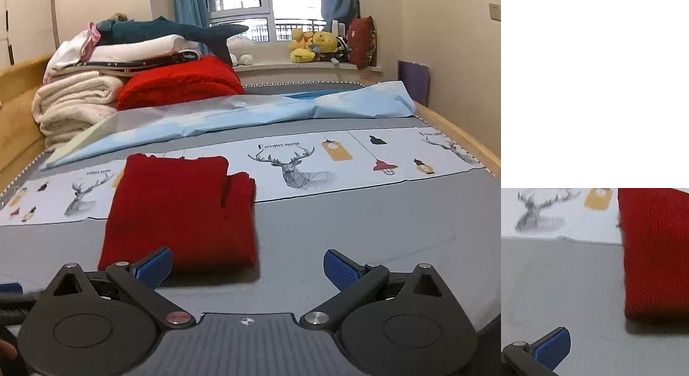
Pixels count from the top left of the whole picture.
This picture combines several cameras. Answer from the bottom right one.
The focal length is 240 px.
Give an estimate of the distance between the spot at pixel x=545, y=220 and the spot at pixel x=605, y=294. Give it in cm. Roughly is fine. About 26 centimetres.
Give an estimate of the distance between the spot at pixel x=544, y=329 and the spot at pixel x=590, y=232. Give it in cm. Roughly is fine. About 24 centimetres.
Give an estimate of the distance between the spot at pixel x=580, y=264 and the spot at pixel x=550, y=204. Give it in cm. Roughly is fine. About 25 centimetres.
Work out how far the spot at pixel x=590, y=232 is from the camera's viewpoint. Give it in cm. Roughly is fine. About 49 centimetres.
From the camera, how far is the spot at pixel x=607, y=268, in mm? About 409 millimetres.
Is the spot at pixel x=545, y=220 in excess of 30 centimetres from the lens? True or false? True.
